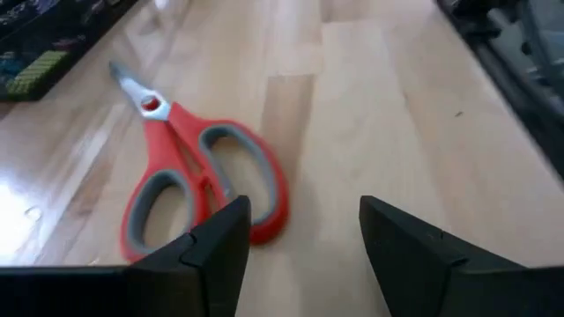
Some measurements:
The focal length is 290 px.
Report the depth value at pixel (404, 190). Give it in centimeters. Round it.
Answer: 13
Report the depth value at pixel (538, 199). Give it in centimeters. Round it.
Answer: 12
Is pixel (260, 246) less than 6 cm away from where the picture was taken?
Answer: Nope.
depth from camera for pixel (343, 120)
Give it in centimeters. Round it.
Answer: 16
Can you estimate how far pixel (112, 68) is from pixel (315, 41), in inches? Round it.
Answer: 6
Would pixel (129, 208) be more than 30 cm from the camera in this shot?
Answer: Nope.
